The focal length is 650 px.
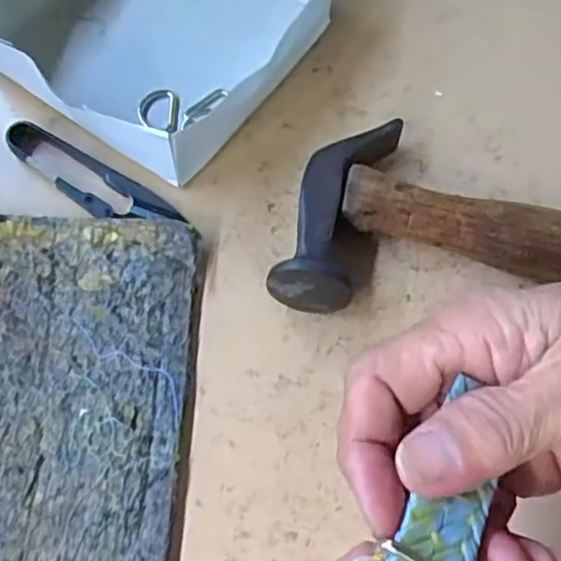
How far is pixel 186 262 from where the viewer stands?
0.28 meters

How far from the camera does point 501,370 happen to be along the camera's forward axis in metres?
0.17

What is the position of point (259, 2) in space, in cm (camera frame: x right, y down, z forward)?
(-1.1, -14.8, 34.3)

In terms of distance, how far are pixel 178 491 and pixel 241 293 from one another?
0.08 meters

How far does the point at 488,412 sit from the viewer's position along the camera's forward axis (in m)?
0.16

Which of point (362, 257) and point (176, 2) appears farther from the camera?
point (176, 2)

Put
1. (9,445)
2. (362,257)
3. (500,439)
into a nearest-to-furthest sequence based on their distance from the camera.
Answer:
(500,439) < (9,445) < (362,257)

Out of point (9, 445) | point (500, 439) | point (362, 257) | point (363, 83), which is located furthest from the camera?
point (363, 83)

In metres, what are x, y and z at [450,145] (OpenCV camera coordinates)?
(0.081, -0.065, 0.313)

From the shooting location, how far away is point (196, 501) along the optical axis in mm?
245

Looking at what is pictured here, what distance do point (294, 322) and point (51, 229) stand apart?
0.371 ft

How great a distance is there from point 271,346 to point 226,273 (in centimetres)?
3.8

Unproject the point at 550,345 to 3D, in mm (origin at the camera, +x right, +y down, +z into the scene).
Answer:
(67, 16, 165)

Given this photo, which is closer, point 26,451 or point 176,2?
point 26,451

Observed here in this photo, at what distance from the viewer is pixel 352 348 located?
272 mm

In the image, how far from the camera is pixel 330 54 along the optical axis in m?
0.33

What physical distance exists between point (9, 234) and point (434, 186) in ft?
0.63

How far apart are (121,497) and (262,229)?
12.5 cm

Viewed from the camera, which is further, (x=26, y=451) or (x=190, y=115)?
(x=190, y=115)

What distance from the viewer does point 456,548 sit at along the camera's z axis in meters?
0.16

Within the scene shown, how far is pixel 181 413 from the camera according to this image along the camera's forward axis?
25.4cm

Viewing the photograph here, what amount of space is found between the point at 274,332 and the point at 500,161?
137 mm

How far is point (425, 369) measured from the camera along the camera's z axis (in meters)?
0.17
